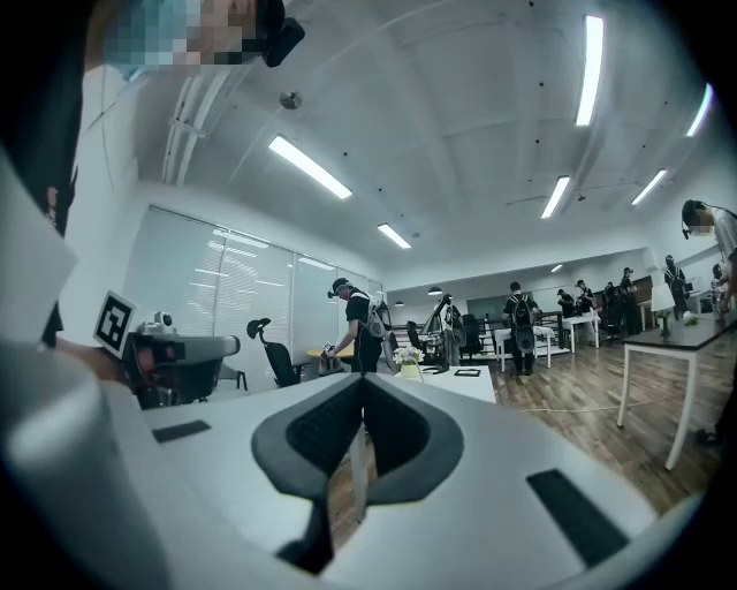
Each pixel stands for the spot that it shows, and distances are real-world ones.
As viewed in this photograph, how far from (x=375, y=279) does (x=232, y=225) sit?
12.162ft

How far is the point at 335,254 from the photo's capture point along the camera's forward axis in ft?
12.479

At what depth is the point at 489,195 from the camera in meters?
3.149

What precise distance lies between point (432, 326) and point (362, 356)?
0.753m

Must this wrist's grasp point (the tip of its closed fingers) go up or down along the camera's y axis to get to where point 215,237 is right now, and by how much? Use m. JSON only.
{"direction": "up", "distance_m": 0.785}

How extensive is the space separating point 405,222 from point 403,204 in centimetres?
76.2

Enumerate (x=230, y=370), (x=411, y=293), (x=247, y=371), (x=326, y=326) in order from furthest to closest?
1. (x=411, y=293)
2. (x=326, y=326)
3. (x=247, y=371)
4. (x=230, y=370)

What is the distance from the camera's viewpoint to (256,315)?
221.9cm

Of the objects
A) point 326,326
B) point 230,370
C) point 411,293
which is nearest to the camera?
point 230,370

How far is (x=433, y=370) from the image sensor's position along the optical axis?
1.144m

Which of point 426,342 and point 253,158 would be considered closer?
point 253,158

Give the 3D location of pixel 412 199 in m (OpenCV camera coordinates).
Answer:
(1.002, -2.061, 3.589)

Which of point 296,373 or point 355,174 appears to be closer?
point 296,373

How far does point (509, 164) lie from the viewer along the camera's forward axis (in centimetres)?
224.4

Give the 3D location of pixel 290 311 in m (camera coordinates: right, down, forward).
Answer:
(-1.252, 0.325, 2.672)

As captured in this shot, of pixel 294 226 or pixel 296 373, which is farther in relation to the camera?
pixel 294 226

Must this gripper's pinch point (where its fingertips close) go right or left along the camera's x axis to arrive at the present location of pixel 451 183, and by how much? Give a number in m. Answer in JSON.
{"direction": "right", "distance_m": 1.711}

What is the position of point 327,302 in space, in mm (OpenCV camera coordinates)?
(-793, 212, 3346)

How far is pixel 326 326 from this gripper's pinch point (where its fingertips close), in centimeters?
325.9

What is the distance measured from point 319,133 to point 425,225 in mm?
3448

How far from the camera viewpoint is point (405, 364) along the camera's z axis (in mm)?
1094

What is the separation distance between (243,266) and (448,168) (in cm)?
382.3

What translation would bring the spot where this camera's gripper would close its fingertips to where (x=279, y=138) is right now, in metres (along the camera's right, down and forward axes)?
(-0.895, -1.604, 1.207)

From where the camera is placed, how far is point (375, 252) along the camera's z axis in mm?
5189

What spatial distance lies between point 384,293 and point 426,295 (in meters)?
1.958

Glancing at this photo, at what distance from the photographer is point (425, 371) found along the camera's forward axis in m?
1.138

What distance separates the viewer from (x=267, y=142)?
181.7cm
